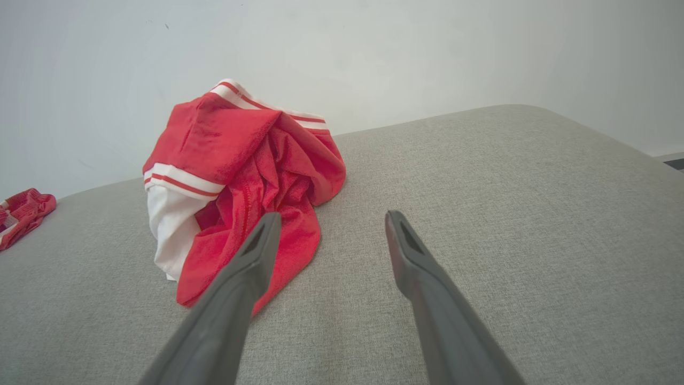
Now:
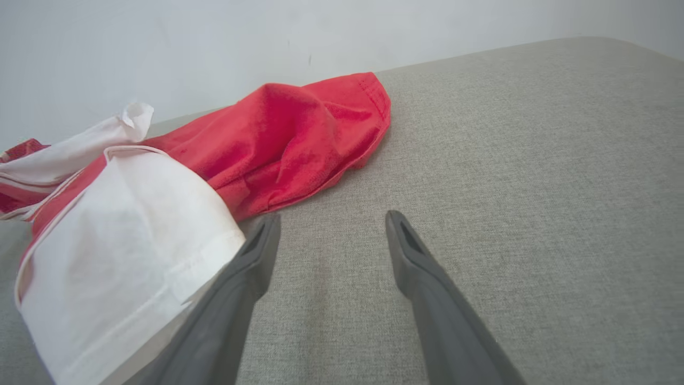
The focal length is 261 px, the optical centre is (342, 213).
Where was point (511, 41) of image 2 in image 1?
[457, 106]
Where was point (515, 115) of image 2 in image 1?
[441, 172]
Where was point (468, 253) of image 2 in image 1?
hidden
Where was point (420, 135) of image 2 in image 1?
[370, 188]
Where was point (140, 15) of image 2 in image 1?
[143, 84]
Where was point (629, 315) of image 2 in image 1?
[505, 315]
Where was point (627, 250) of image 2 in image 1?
[507, 269]
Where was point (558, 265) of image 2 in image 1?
[458, 282]
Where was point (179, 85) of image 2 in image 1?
hidden
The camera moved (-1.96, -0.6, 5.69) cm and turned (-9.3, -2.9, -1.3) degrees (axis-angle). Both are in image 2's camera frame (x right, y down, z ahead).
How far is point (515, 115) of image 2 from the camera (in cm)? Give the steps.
Match in image 1: (441, 172)
Lens distortion: small
With the camera's turn undone = (441, 172) rotated by (9.3, 2.9, 1.3) degrees = (462, 128)
Shift in x = 462 - 515 = -53 px
Pixels from centre = 462 - 342 = 120 px
Depth = (focal length * move right - pixels from centre * move ahead) / shift = (261 * (-1.96) - 120 * 5.69) / (-53) = (-511.56 - 682.8) / (-53) = -1194.36 / (-53) = 22.5 cm
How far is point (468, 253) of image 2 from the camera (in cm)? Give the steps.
Match in image 1: hidden, so can't triangulate
Estimated depth: about 14.9 cm
